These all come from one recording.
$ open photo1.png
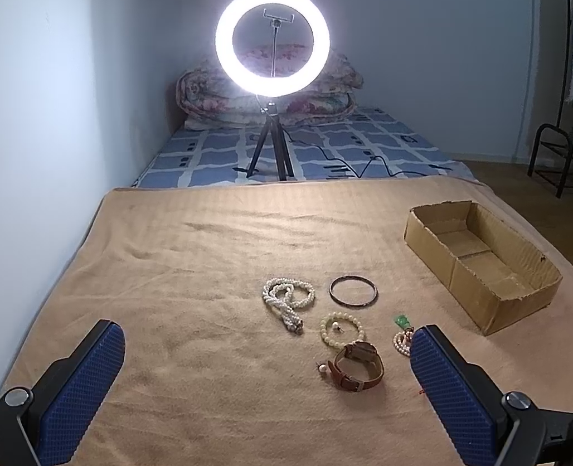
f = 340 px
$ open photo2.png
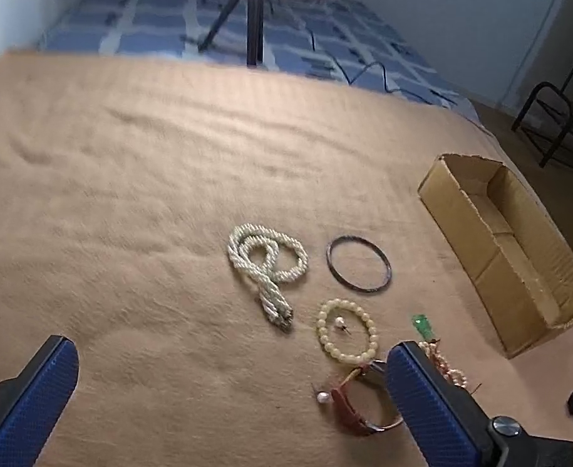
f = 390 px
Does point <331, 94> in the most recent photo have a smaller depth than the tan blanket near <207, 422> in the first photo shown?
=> no
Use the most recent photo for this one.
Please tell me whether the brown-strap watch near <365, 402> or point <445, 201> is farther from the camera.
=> point <445, 201>
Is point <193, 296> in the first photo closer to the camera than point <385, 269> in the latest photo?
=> no
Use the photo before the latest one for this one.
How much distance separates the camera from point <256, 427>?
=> 312 millimetres
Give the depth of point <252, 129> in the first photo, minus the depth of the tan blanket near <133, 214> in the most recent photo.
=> 949 millimetres
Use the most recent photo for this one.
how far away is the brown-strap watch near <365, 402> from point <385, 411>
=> 20 millimetres
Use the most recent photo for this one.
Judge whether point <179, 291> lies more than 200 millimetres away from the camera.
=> yes
